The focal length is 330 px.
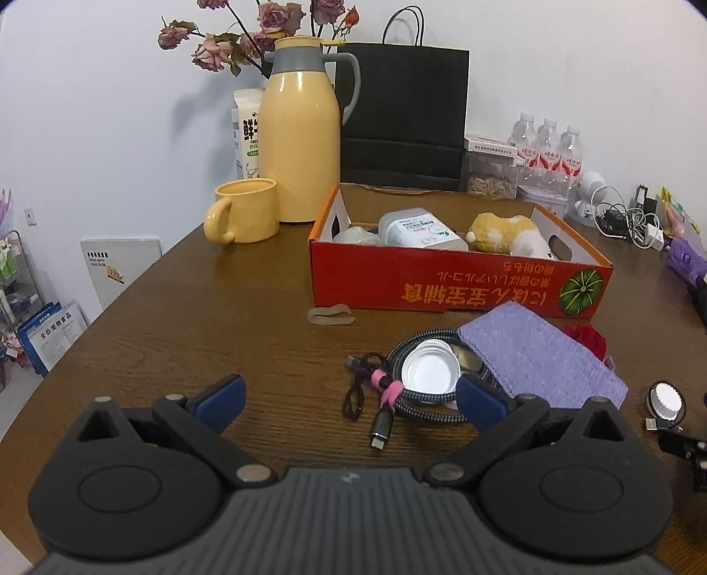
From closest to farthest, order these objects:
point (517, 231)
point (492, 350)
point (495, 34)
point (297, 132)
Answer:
point (492, 350) < point (517, 231) < point (297, 132) < point (495, 34)

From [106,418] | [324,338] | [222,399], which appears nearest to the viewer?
[106,418]

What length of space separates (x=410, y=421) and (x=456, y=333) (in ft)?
0.254

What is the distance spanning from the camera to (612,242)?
22.05 inches

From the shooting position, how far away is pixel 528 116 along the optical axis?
22.54 inches

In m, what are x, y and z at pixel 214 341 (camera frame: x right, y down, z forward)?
(-0.125, 0.042, 0.283)

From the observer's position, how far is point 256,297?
346mm

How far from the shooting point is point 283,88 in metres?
0.427

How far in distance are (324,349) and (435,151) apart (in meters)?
0.476

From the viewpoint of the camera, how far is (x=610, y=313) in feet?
1.078

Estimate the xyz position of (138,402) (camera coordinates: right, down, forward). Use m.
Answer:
(-0.171, 0.086, 0.215)

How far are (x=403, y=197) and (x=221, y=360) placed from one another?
35.7cm

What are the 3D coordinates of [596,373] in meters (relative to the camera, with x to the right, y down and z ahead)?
(0.189, 0.061, 0.198)

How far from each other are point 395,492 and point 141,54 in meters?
1.055

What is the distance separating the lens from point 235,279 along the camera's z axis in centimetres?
37.7

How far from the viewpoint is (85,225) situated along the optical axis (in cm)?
89.1

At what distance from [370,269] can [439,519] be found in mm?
262

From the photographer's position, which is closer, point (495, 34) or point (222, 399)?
point (222, 399)

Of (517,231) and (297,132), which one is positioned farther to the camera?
(297,132)

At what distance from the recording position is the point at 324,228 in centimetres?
34.0

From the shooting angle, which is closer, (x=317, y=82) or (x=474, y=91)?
(x=317, y=82)

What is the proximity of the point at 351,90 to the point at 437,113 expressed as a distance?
6.70 inches

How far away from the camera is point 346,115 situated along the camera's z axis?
18.77 inches
